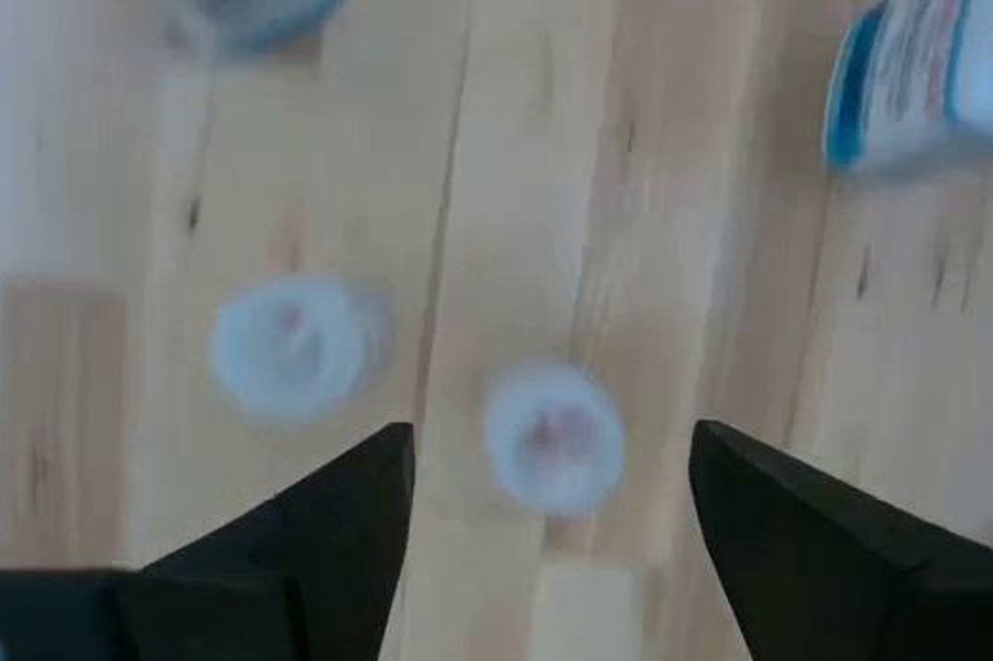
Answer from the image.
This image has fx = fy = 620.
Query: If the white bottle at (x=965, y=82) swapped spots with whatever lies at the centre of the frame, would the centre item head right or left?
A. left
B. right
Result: B.
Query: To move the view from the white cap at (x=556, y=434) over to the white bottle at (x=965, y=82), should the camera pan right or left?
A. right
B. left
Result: A.
